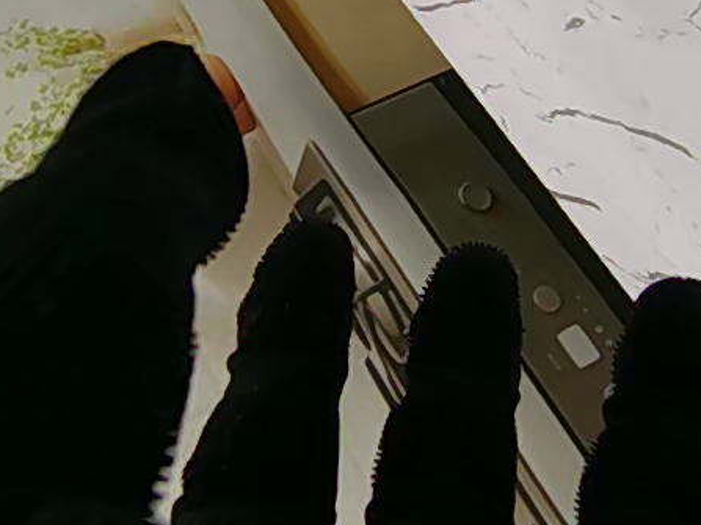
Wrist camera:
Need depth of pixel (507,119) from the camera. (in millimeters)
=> about 445 mm
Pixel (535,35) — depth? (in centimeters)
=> about 36.8 cm
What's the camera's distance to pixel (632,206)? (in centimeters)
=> about 36.3 cm
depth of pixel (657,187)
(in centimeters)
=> about 33.7 cm
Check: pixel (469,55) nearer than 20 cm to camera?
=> no
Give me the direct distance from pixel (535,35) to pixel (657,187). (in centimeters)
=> about 8.8 cm
